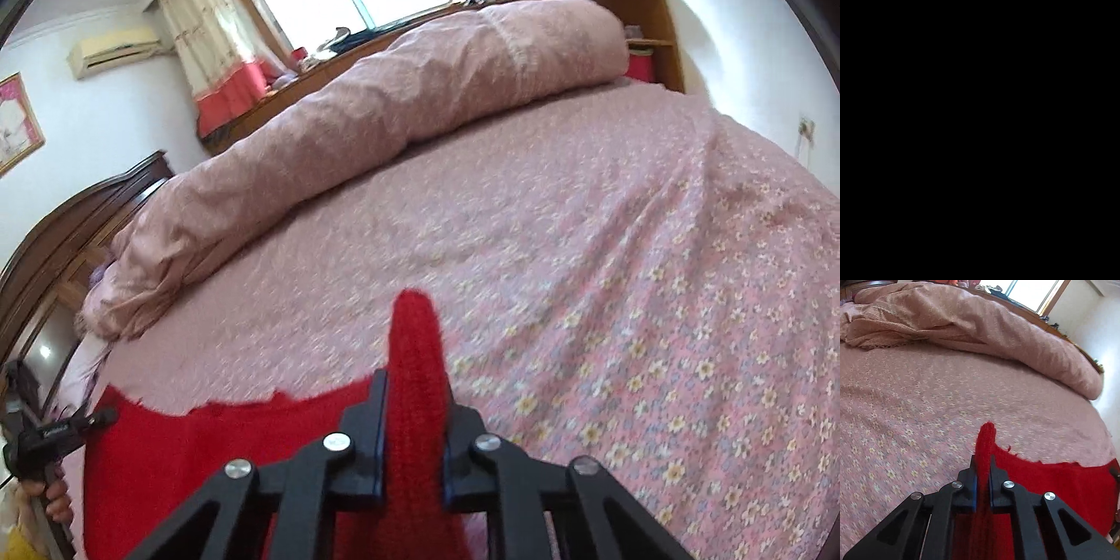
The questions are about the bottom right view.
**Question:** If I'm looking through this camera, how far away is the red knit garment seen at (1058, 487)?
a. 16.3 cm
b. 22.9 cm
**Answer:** a

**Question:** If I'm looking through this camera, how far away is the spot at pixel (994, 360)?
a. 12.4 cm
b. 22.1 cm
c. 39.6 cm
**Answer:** c

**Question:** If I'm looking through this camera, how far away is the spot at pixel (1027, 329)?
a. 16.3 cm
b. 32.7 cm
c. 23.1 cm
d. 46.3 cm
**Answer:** b

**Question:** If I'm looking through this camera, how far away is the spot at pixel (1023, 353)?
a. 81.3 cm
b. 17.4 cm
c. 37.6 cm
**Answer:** c

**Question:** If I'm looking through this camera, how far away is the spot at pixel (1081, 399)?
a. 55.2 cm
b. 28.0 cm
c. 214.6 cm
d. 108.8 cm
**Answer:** a

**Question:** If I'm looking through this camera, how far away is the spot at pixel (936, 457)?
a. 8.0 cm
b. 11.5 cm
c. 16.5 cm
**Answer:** c

